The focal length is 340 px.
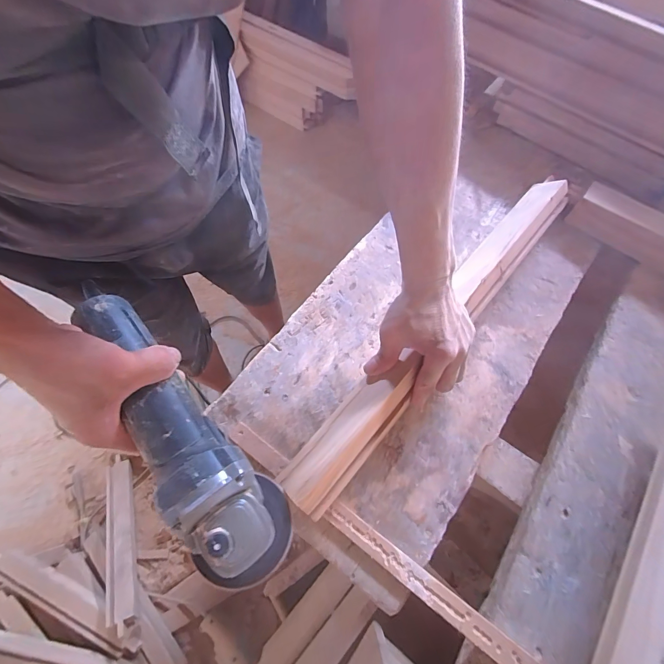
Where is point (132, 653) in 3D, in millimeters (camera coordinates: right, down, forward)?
(-436, 700, 740)

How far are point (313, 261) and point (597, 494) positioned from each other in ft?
3.744

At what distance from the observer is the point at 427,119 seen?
0.938 ft

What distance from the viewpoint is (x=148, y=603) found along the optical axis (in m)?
0.851

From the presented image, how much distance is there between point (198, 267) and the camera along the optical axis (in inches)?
21.83

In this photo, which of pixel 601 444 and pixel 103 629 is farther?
pixel 103 629

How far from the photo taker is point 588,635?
332 mm

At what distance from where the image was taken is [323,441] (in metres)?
0.358

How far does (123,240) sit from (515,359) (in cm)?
52.7

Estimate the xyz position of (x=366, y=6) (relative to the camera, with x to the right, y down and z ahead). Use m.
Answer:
(0.026, -0.250, 0.261)

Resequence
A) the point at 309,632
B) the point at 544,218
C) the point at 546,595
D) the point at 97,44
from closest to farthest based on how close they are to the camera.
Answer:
1. the point at 97,44
2. the point at 546,595
3. the point at 544,218
4. the point at 309,632

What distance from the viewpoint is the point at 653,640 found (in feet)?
0.927

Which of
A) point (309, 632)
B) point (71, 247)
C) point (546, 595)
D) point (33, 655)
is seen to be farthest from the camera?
point (33, 655)

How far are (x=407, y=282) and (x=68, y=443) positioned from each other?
3.926 feet

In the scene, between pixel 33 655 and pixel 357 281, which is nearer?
pixel 357 281

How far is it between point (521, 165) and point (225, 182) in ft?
1.811

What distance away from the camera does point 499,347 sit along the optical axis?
466mm

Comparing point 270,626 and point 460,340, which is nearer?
point 460,340

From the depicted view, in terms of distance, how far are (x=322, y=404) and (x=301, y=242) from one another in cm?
107.8

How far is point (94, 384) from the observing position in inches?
9.46

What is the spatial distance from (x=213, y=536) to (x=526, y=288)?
51.5cm

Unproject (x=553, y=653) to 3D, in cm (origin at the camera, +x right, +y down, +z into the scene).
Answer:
(21.2, 30.8, 32.5)

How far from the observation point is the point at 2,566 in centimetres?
82.9
